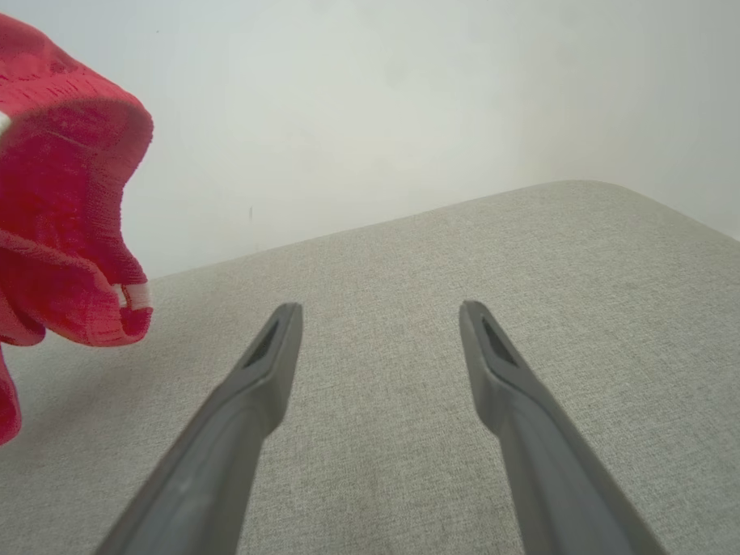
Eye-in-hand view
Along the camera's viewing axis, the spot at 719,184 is 0.582 meters out.
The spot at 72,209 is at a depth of 0.197 meters.
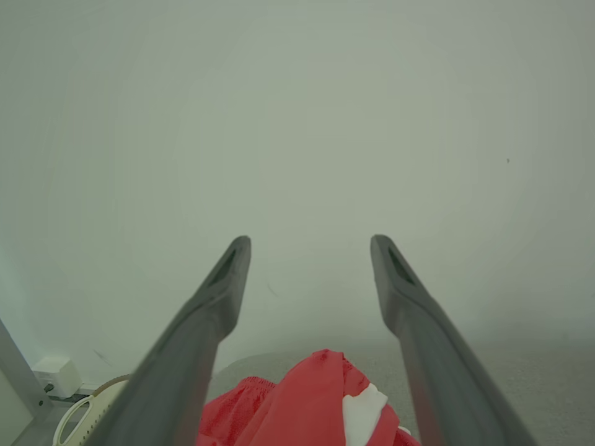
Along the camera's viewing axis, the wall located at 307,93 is 0.435 meters out.
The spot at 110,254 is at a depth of 0.550 meters.
